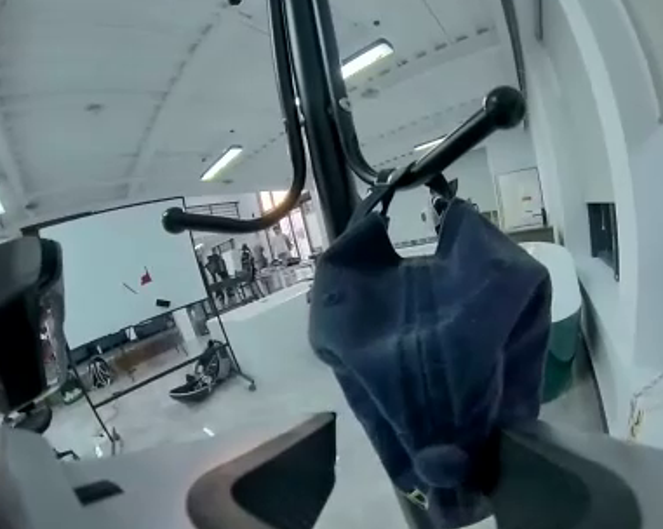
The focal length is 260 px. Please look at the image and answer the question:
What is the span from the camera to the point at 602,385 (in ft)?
2.306

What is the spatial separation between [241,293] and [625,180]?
463.0 centimetres

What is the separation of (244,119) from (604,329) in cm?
423.9

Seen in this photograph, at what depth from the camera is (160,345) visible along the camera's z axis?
14.530ft

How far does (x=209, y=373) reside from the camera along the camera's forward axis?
8.001ft

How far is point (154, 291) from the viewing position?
6.734ft

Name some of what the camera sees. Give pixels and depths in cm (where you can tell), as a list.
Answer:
- cap (434, 338)
- coat rack (303, 77): 19.9 cm

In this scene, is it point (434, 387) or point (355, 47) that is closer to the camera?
point (434, 387)

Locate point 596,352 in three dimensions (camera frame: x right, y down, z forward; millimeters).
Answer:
(1332, 440, 865)

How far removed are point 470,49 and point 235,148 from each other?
3152 mm

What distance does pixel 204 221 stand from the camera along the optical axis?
0.215 meters

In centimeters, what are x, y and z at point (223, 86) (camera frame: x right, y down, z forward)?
(-122.3, -188.3, 258.8)

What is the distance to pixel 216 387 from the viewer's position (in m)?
2.376

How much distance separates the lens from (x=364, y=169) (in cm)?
18.9

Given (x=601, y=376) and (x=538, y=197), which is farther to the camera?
(x=538, y=197)

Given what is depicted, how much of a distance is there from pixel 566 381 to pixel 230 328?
261.0 centimetres

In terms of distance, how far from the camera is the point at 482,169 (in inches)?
160.67

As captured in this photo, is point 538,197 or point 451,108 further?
point 451,108
